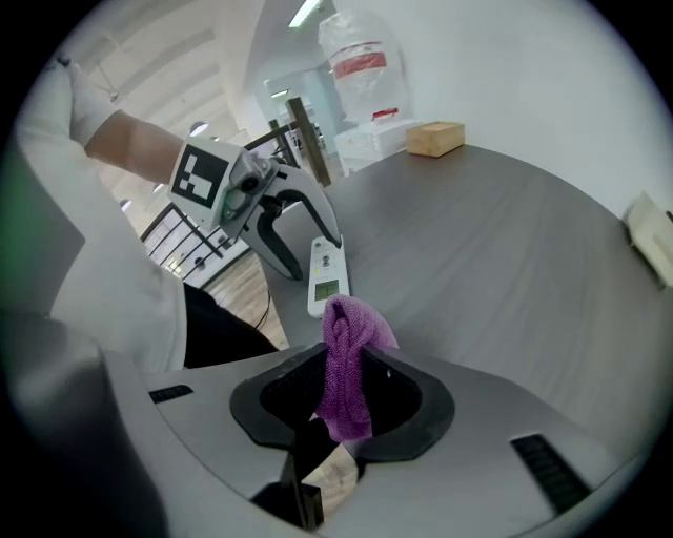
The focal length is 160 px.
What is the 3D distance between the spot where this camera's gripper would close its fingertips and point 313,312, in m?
0.067

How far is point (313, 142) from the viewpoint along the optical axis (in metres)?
1.597

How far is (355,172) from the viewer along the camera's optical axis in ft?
1.462

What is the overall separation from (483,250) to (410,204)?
0.151 meters

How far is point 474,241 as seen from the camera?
0.605 ft

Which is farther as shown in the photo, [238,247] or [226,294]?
[238,247]

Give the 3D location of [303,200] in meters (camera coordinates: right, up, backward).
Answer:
(-0.044, 0.073, -0.167)

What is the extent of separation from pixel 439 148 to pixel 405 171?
0.161m

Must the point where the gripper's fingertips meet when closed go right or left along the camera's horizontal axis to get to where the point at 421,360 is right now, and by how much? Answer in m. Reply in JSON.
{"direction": "right", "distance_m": 0.048}

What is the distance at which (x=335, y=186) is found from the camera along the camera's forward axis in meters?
0.415

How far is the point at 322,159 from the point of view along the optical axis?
1.774m

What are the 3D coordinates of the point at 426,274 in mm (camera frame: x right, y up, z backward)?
(100, -11, -179)

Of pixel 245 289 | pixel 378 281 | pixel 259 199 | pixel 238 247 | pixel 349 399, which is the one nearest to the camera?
pixel 349 399

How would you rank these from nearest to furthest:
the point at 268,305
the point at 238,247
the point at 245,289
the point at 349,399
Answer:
the point at 349,399 < the point at 268,305 < the point at 245,289 < the point at 238,247

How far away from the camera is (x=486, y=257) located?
164mm

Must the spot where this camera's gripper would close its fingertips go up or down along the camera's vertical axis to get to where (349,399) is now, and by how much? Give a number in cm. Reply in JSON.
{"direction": "down", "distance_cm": 3.7}

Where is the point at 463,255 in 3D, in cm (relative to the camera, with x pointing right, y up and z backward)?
(15.5, 1.3, -17.7)

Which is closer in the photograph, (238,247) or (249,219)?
(249,219)

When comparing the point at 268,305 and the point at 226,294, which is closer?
the point at 268,305

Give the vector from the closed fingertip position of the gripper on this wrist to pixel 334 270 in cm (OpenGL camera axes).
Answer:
(-0.3, 4.7, -9.0)

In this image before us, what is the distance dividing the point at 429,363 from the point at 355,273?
0.491 ft

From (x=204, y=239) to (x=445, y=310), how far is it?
2351 mm

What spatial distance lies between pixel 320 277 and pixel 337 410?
0.140 meters

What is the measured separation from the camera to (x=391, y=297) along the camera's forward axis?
0.572 feet

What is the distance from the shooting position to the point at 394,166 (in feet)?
1.336

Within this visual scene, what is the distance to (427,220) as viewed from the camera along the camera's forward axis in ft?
0.771

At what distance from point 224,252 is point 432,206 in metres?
2.340
